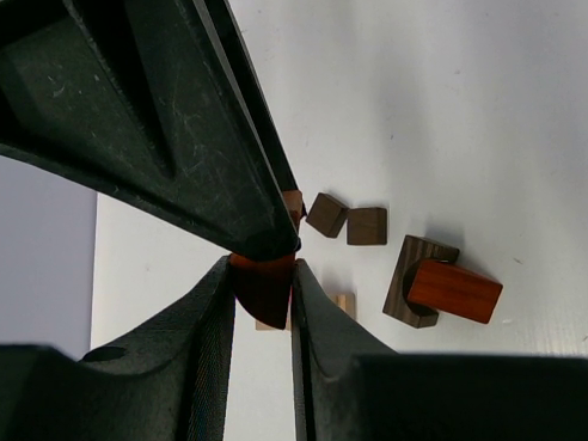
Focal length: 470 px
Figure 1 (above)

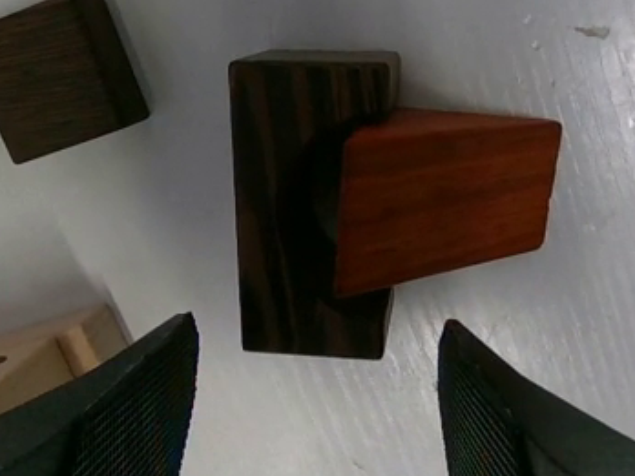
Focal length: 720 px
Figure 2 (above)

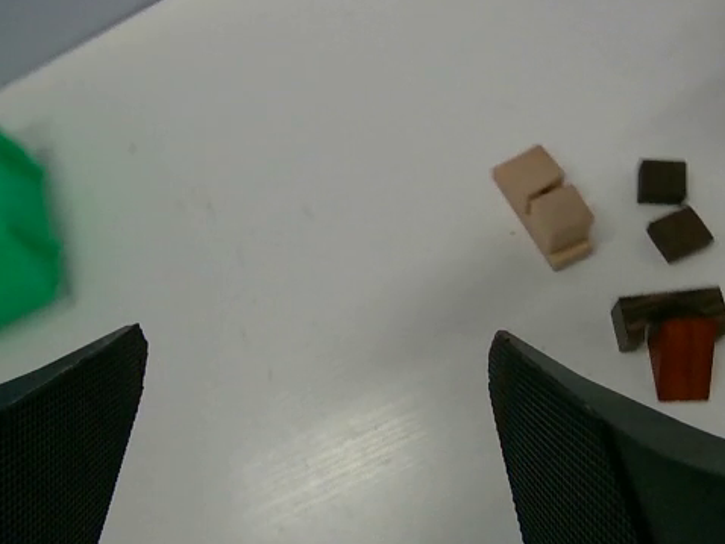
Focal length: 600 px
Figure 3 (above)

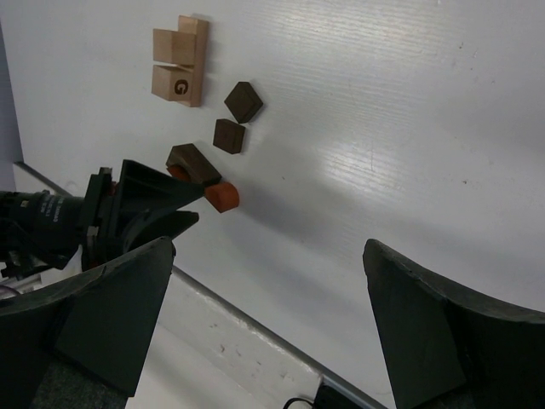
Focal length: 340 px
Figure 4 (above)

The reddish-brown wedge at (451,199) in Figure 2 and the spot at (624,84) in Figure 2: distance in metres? 0.047 m.
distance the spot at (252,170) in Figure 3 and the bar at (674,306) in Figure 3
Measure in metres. 0.335 m.
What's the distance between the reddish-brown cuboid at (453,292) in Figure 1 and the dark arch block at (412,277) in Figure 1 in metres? 0.029 m.
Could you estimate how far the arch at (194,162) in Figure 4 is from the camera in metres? 0.381 m.
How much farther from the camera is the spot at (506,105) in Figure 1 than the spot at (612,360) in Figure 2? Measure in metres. 0.160 m.
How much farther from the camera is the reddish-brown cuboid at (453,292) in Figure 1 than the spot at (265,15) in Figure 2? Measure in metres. 0.162 m.
